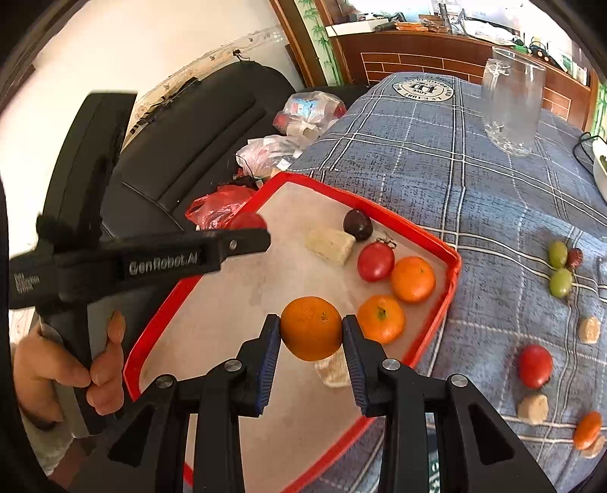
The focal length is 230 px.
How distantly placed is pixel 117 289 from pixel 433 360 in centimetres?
19.9

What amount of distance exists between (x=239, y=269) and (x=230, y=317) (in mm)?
50

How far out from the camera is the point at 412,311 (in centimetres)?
16.6

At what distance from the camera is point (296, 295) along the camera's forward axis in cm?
20.2

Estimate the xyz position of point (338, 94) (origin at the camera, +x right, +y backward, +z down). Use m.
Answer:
(0.134, -0.861, -0.758)

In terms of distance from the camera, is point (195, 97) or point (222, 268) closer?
point (222, 268)

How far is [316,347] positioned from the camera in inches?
4.32

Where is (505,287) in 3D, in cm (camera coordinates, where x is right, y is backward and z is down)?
(17.2, -15.0, 2.3)

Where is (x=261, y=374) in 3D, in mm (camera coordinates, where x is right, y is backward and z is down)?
(-17, -76, 41)

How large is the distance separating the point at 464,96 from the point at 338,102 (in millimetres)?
578

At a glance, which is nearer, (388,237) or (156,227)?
(388,237)

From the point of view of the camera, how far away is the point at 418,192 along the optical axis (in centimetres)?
21.1

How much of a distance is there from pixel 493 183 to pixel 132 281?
0.329 metres

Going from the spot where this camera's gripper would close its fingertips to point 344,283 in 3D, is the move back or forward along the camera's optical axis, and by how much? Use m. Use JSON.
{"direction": "forward", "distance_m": 0.066}

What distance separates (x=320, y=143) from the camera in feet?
1.034

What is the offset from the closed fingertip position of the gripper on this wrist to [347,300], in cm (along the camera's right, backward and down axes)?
(3.0, -5.9, -0.5)

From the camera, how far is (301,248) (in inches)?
8.68

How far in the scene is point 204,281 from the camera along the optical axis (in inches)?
9.07

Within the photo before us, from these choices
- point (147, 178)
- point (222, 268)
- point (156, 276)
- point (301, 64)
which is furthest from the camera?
point (301, 64)

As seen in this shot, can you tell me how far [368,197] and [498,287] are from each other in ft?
0.521

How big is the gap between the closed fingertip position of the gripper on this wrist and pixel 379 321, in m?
0.049

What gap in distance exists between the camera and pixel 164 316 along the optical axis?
20.8 cm

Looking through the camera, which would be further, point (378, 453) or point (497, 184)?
point (497, 184)

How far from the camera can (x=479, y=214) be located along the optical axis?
0.187 meters

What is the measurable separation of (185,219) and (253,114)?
53.0 cm

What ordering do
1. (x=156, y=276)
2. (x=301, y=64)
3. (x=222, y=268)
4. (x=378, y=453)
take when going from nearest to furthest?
(x=156, y=276), (x=378, y=453), (x=222, y=268), (x=301, y=64)

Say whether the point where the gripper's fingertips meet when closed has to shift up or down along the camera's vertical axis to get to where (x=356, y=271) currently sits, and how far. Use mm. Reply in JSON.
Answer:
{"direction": "up", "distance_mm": 28}
